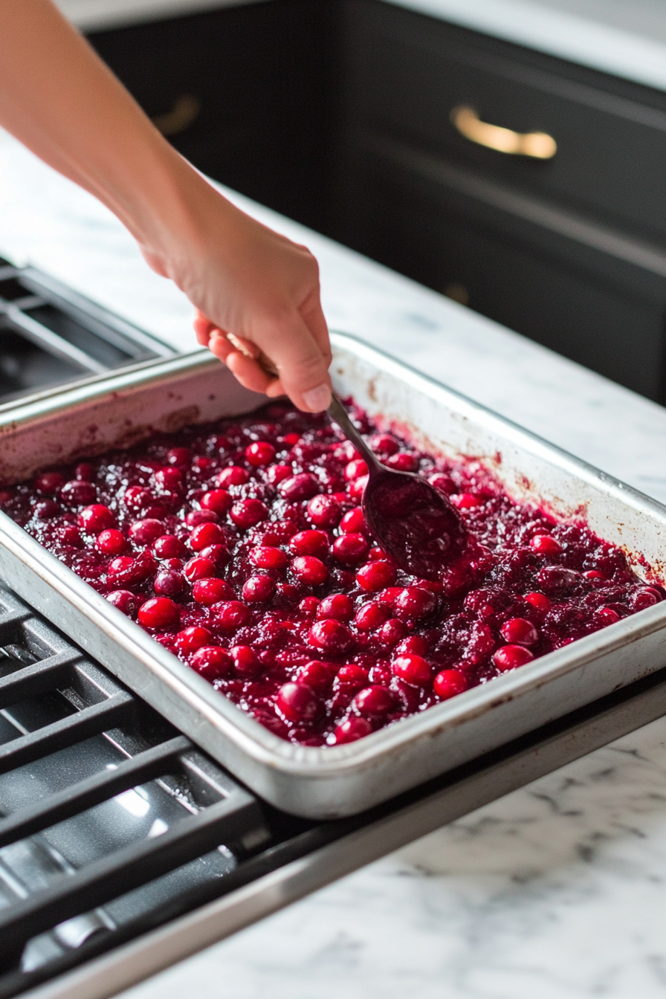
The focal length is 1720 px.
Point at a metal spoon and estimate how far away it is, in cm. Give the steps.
Location: (404, 511)
Endpoints: (331, 403), (444, 565)
Size in the image = √((444 - 331)² + (565 - 403)²) = 198 px
Real size ≈ 12.5 cm
Distance from the camera = focal length × real size / size in the image = 1720 × 12.5 / 198 = 108.6 cm
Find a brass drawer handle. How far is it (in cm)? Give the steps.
Location: (502, 136)
Endpoints: (451, 119), (554, 153)
Size in the image = √((554 - 451)² + (153 - 119)²) = 108 px
Real size ≈ 11.5 cm
Distance from the camera = focal length × real size / size in the image = 1720 × 11.5 / 108 = 183.1 cm
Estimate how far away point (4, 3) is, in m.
0.929
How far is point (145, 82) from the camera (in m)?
1.963
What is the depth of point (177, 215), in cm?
94.6
